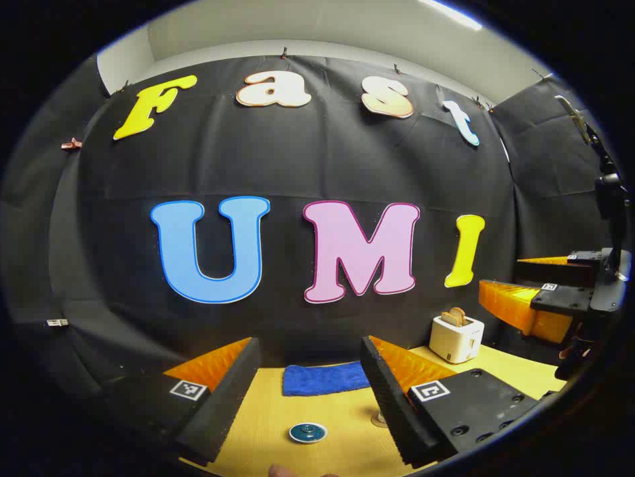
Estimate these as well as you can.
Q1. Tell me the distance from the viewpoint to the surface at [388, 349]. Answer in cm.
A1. 11.8cm.

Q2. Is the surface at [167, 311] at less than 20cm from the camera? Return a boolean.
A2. False

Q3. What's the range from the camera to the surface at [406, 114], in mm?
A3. 588mm.

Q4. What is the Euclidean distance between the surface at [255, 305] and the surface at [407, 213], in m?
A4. 0.512m.

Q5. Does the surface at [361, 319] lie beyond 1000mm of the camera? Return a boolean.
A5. False

